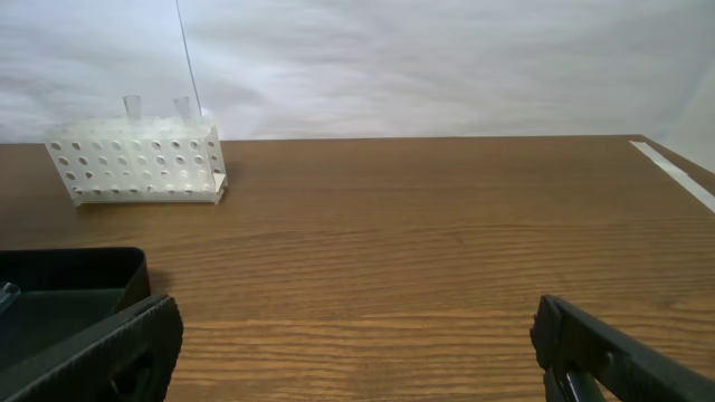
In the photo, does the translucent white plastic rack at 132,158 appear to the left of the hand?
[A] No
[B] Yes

B

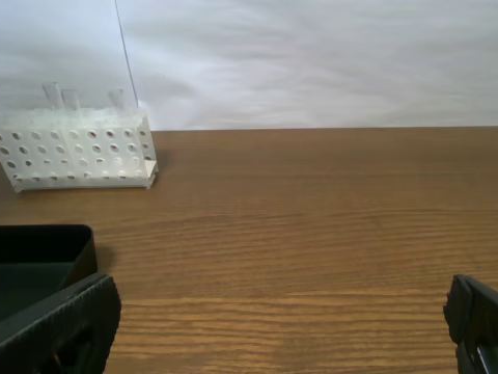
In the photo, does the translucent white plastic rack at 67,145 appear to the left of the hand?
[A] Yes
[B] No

A

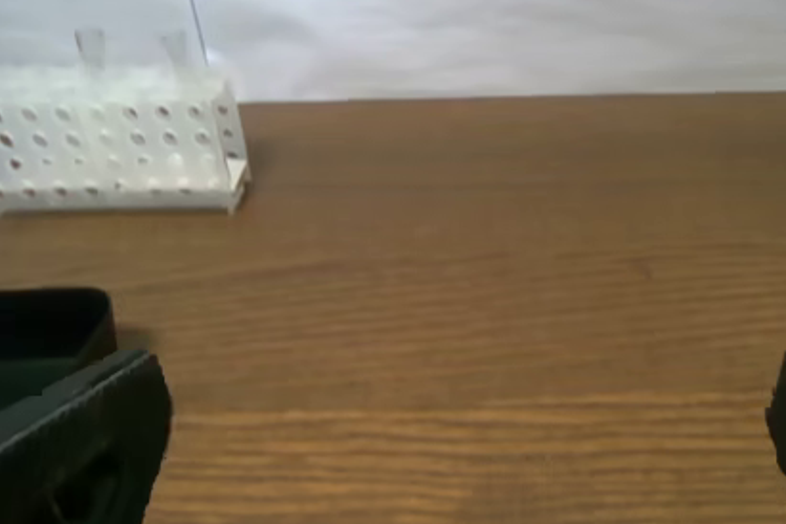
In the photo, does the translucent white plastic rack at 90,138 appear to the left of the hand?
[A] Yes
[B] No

A

